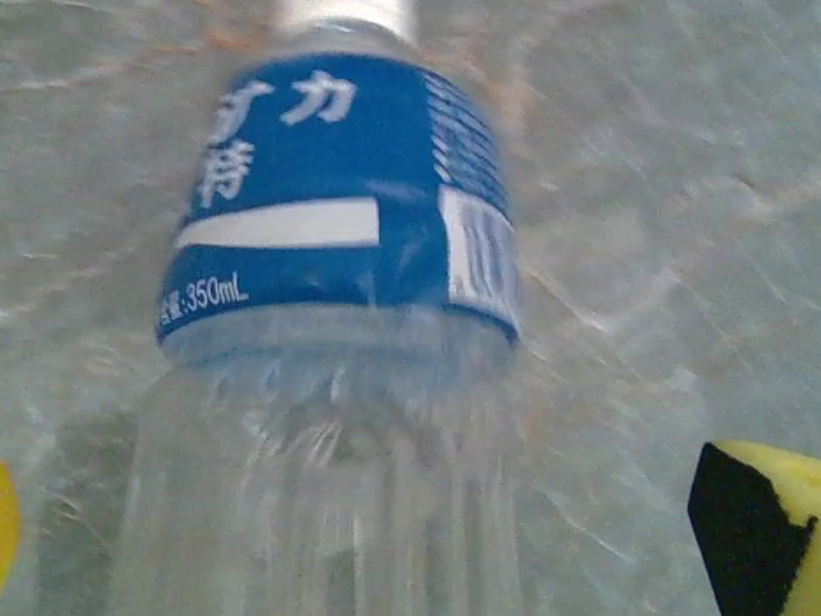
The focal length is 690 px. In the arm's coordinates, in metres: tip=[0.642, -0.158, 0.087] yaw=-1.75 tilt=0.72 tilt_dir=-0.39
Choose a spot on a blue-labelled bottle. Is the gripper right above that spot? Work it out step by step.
Blue-labelled bottle: at (321, 495)
Spot straight below the gripper: (307, 447)
Offset right in the picture ≈ 0.003 m
Offset up in the picture ≈ -0.011 m
Picture right, in the arm's axes = (cos(yaw), sin(yaw)) = (cos(-1.75), sin(-1.75)) = (-0.178, -0.984)
Picture up, in the arm's axes = (-sin(yaw), cos(yaw)) = (0.984, -0.178)
Move = offset right · picture right + offset up · picture up = 0.003 · (-0.178, -0.984) + (-0.011) · (0.984, -0.178) = (-0.011, -0.001) m
Goal = tip + move = (0.642, -0.158) + (-0.011, -0.001) = (0.631, -0.159) m
Length of the move = √((-0.011)² + (-0.001)²) = 0.011 m
Lined up (within 0.02 m)? 0.011 < 0.02, so yes
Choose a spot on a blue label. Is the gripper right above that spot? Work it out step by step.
Blue label: at (348, 188)
Spot straight below the gripper: (307, 447)
Offset right in the picture ≈ 0.001 m
Offset up in the picture ≈ 0.042 m
Picture right, in the arm's axes = (cos(yaw), sin(yaw)) = (cos(-1.75), sin(-1.75)) = (-0.178, -0.984)
Picture up, in the arm's axes = (-sin(yaw), cos(yaw)) = (0.984, -0.178)
Move = offset right · picture right + offset up · picture up = 0.001 · (-0.178, -0.984) + 0.042 · (0.984, -0.178) = (0.041, -0.008) m
Goal = tip + move = (0.642, -0.158) + (0.041, -0.008) = (0.683, -0.166) m
Length of the move = √(0.041² + (-0.008)²) = 0.042 m
Lined up (within 0.02 m)? 0.042 ≥ 0.02, so no
